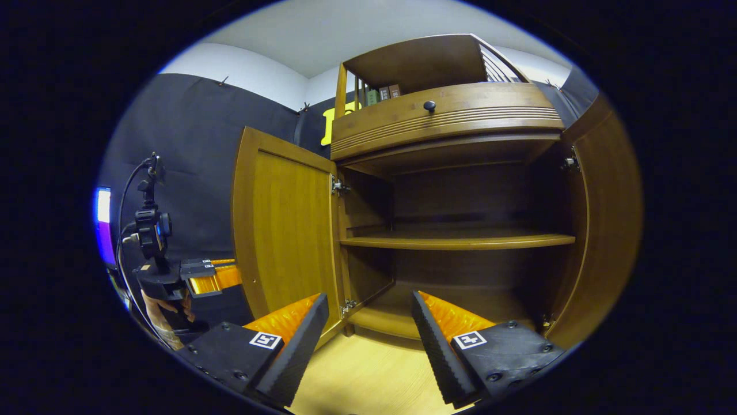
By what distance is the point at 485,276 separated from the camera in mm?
584

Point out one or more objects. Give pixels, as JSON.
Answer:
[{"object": "pale wood floor", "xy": [368, 380]}]

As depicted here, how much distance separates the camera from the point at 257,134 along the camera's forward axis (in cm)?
27.2

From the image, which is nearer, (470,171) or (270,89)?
(470,171)

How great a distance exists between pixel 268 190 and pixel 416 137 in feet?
1.061

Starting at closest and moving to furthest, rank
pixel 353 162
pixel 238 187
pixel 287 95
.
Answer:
pixel 238 187 → pixel 353 162 → pixel 287 95

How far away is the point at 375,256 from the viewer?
0.652 metres

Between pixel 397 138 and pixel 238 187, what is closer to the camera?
pixel 238 187

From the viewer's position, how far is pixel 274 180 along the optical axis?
324 millimetres

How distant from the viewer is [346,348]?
0.425m

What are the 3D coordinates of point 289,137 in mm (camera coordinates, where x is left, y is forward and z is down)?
(535, 1050, -563)

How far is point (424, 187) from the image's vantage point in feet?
2.325

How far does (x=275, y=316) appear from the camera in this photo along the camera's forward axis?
0.310 feet

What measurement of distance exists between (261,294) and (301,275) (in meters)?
0.115

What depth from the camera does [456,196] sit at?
64.0 cm

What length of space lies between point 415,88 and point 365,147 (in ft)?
2.155

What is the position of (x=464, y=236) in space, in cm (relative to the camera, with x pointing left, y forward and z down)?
(-23.0, 40.3, 6.6)

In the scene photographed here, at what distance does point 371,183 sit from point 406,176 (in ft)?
0.618
